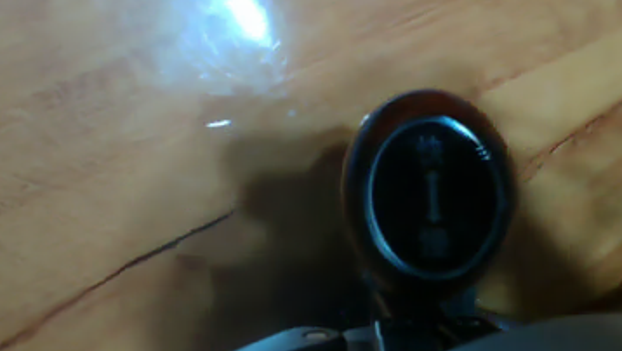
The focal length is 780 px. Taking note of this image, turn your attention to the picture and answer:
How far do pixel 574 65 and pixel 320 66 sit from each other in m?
0.140

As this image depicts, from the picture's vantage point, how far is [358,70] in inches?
16.79

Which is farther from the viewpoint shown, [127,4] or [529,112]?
[529,112]

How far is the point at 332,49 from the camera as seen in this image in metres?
0.424

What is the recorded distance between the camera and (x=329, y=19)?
42.2 centimetres

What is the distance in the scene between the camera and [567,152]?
17.47 inches

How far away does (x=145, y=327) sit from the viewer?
435 mm

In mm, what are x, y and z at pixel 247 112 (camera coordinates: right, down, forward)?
(-34, -34, 424)

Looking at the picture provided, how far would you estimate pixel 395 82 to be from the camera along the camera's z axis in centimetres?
42.9

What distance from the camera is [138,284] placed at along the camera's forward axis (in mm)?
431

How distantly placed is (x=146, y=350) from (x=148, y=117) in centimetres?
12.9

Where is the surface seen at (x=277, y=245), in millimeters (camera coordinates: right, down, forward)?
(-19, 39, 436)

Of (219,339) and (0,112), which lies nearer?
(0,112)

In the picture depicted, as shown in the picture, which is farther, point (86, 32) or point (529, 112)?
point (529, 112)

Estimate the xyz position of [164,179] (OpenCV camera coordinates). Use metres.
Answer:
(-0.080, 0.002, 0.425)

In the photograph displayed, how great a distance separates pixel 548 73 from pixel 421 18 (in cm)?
7.7

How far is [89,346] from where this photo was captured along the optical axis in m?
0.433

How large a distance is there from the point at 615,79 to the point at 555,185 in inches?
2.63

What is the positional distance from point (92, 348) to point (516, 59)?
0.923 feet

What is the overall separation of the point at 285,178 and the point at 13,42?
163 mm

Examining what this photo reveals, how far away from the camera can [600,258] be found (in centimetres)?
45.4
